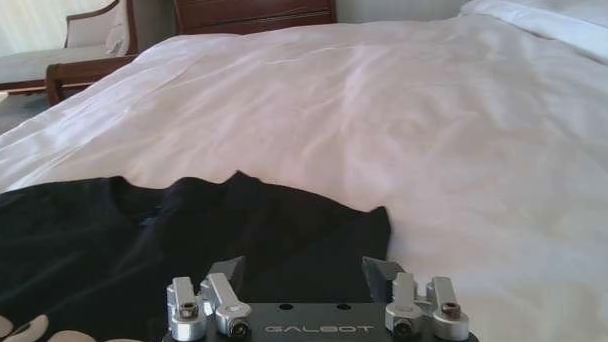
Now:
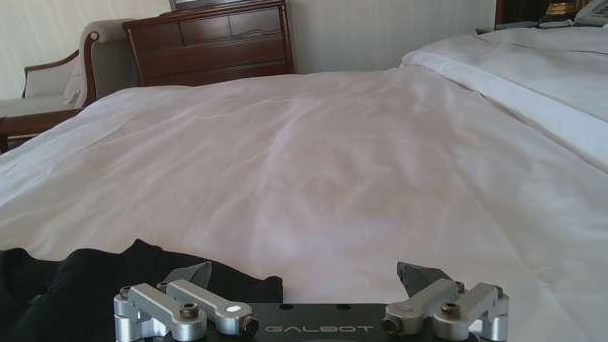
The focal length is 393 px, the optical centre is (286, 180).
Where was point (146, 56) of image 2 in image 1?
[186, 5]
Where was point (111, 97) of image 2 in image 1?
[163, 44]
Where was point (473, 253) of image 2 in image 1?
[580, 194]
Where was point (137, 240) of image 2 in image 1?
[237, 171]
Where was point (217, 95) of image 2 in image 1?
[274, 42]
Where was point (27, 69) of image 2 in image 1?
[69, 18]
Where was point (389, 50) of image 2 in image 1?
[438, 1]
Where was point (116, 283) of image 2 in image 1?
[224, 211]
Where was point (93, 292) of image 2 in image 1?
[204, 216]
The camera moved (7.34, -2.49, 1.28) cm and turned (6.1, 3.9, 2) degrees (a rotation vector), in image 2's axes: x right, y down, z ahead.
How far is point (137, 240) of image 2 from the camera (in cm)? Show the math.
In image 1: (237, 171)
Lens distortion: small
With the camera's turn undone = (237, 171) rotated by (-6.1, -3.9, -2) degrees = (210, 215)
Parallax in x = 210 - 137 = 73 px
Pixels from centre = 210 - 286 = -76 px
Depth = (focal length · move right - pixels from centre · move ahead) / parallax = (393 · 7.34 - (-76) · 1.28) / 73 = (2884.62 - (-97.28)) / 73 = 2981.9 / 73 = 40.8 cm
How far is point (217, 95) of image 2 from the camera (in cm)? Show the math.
In image 1: (274, 42)
Lens distortion: small
With the camera's turn undone = (274, 42) rotated by (-6.1, -3.9, -2) degrees = (244, 88)
Parallax in x = 244 - 217 = 27 px
Pixels from centre = 244 - 286 = -42 px
Depth = (focal length · move right - pixels from centre · move ahead) / parallax = (393 · 7.34 - (-42) · 1.28) / 27 = (2884.62 - (-53.76)) / 27 = 2938.38 / 27 = 108.8 cm
